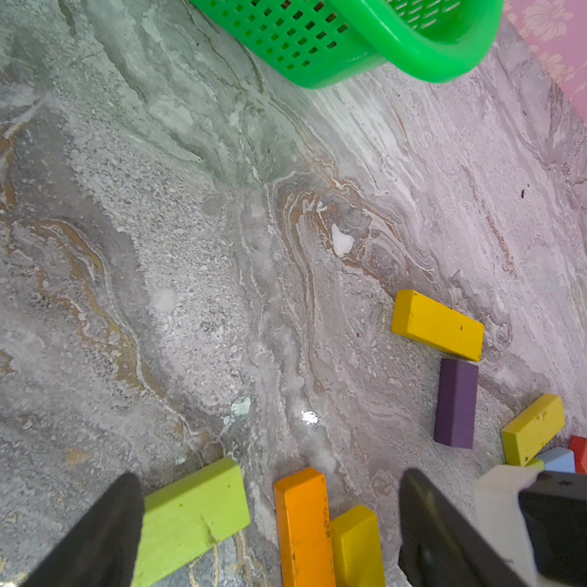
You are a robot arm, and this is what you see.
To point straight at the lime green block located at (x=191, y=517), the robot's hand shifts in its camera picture down.
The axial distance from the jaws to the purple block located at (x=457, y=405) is 5.9 inches.
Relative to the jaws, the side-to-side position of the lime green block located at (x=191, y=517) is 1.5 inches left.
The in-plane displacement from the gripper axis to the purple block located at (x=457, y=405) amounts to 5.6 inches right and 4.8 inches down.
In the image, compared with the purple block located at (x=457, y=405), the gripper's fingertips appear lower.
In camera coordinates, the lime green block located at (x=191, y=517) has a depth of 6.9 inches.
